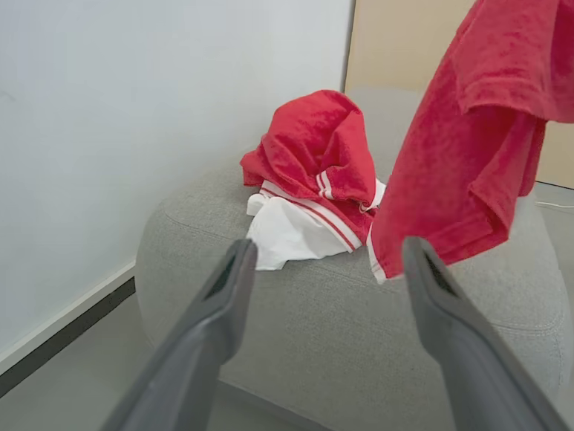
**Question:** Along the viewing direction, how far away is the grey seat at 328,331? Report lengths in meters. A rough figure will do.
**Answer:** 0.39

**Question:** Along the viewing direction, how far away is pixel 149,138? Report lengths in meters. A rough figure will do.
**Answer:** 0.73

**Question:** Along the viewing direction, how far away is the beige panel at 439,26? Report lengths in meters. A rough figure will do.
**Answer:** 1.15

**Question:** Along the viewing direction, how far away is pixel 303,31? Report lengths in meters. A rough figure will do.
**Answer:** 1.14

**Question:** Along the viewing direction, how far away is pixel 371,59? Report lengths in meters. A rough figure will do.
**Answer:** 1.30

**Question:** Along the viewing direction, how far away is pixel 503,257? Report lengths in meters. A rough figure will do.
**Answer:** 0.39

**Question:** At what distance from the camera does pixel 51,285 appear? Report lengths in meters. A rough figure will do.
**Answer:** 0.63

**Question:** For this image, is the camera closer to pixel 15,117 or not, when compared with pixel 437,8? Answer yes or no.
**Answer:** yes

